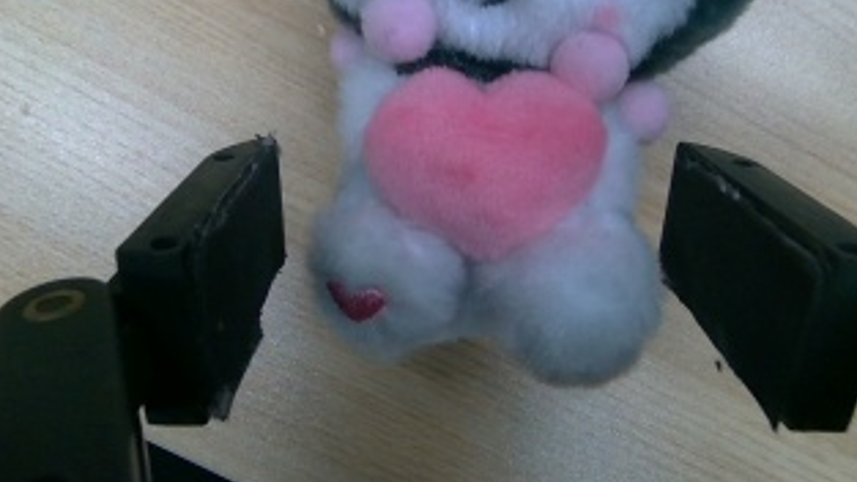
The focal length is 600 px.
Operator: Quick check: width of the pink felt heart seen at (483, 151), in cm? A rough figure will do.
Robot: ~3cm
